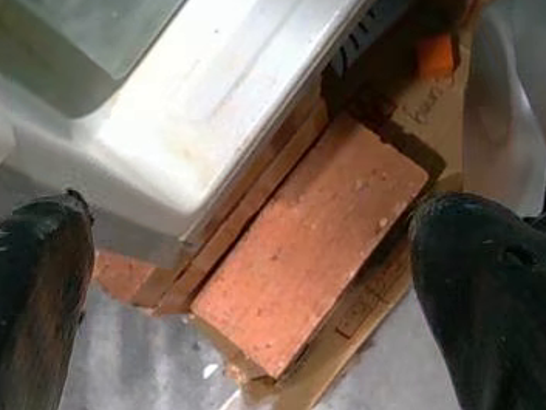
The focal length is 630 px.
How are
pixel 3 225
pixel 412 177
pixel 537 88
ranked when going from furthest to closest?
pixel 412 177 → pixel 537 88 → pixel 3 225

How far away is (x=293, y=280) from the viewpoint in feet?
1.705

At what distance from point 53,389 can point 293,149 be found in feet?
1.343

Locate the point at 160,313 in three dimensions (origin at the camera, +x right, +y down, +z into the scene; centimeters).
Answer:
(-9.2, 8.8, 50.4)

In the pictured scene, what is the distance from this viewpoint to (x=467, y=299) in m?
0.084

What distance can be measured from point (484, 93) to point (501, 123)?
2.7 centimetres

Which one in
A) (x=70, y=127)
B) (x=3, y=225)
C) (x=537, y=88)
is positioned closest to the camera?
(x=3, y=225)

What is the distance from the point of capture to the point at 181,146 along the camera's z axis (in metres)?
0.341

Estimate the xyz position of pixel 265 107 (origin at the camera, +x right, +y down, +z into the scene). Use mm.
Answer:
(-5, -53, 339)

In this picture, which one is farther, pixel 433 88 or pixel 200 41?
pixel 433 88

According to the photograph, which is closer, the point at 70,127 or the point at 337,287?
the point at 70,127

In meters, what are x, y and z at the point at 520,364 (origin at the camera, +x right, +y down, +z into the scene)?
(0.027, 0.017, 0.071)

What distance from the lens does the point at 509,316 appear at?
73 millimetres

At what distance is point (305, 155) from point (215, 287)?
13.3 centimetres

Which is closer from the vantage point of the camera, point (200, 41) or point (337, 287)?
point (200, 41)

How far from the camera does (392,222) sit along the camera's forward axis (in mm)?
513

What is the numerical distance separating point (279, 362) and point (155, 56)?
0.937 ft

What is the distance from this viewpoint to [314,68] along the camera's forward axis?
0.353 metres

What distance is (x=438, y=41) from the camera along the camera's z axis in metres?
0.573

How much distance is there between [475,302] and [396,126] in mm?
513

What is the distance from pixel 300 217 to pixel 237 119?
195 millimetres

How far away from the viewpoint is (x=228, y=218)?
0.469 metres

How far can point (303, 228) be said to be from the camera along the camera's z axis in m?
0.520
